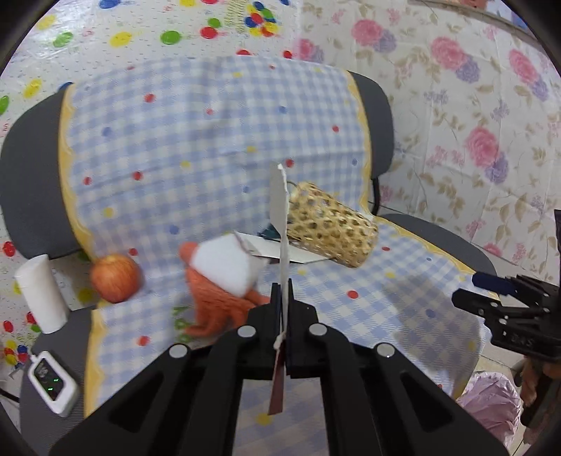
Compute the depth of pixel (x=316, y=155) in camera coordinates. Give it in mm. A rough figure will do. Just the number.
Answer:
380
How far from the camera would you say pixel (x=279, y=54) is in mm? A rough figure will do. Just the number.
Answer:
519
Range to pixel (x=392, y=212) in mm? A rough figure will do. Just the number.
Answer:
623
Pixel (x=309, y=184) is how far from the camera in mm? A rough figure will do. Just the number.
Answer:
315
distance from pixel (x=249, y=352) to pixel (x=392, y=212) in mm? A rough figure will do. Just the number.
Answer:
676
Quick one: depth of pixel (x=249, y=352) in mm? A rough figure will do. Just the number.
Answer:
71
